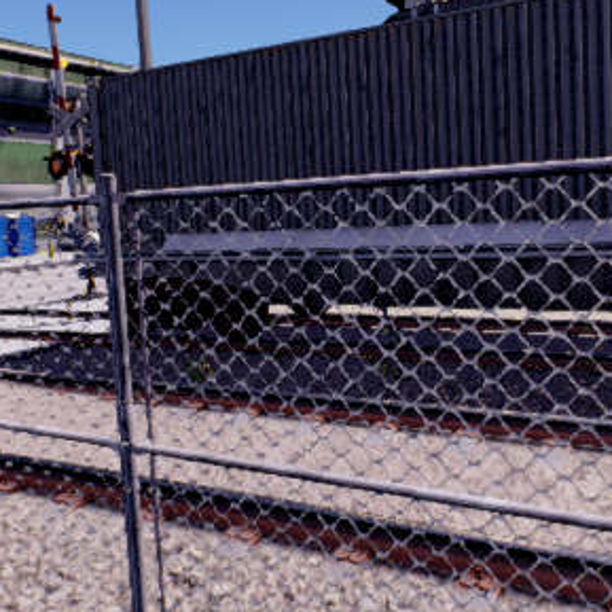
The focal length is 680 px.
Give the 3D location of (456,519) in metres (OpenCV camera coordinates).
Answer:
(0.95, 1.30, 4.21)

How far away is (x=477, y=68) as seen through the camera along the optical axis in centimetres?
722

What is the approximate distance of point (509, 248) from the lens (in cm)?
713

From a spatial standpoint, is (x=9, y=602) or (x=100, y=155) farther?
(x=100, y=155)

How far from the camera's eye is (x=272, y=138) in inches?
347

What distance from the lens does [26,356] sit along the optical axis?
11.1 m

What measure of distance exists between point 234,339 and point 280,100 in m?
3.42

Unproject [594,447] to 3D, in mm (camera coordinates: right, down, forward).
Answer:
(2240, 1078, 5129)

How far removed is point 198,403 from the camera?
23.0ft

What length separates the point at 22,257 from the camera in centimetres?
4758

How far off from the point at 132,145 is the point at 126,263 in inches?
69.8

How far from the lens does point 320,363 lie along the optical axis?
8.75 metres

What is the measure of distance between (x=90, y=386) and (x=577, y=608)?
6069mm

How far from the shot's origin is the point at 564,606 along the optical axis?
10.5 feet

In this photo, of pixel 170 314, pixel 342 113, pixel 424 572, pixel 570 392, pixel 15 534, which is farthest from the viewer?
pixel 170 314

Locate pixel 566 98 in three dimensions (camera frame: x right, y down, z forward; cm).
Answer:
(276, -221, 679)

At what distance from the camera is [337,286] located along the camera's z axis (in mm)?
8505

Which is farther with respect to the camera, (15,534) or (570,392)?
(570,392)

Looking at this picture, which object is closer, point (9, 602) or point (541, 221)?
point (9, 602)

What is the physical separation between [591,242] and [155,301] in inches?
248

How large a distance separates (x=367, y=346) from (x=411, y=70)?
3.44 m

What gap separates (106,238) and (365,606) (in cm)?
215

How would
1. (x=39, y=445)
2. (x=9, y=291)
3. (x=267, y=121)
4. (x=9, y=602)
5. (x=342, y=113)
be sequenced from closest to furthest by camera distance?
(x=9, y=602)
(x=39, y=445)
(x=342, y=113)
(x=267, y=121)
(x=9, y=291)
